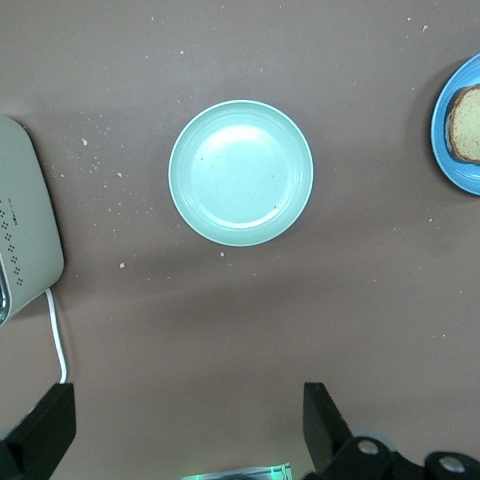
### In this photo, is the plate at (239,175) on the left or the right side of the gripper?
right

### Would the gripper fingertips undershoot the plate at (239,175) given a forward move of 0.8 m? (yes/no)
no

